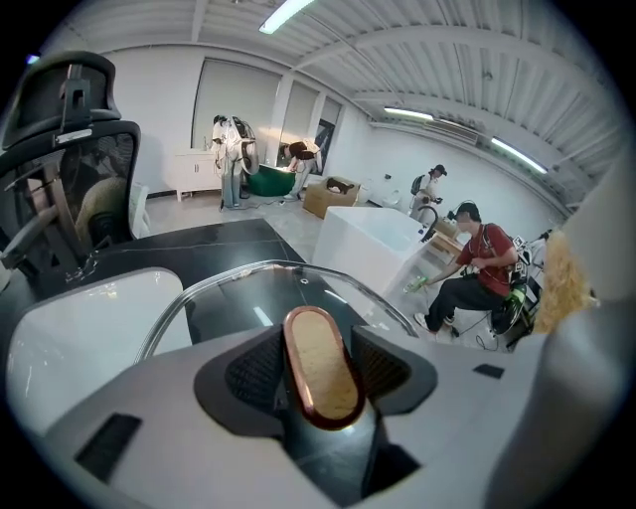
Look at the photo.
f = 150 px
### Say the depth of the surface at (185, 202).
In this image, the depth of the surface at (185, 202) is roughly 1.90 m.

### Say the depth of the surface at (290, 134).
In this image, the depth of the surface at (290, 134) is roughly 2.90 m.

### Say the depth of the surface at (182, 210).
In this image, the depth of the surface at (182, 210) is roughly 1.70 m.

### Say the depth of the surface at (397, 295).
In this image, the depth of the surface at (397, 295) is roughly 1.44 m.

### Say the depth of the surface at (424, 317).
In this image, the depth of the surface at (424, 317) is roughly 1.21 m.

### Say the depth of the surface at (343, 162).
In this image, the depth of the surface at (343, 162) is roughly 4.05 m.

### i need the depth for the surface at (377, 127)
From the viewpoint of this photo, the surface at (377, 127) is 3.67 m away.

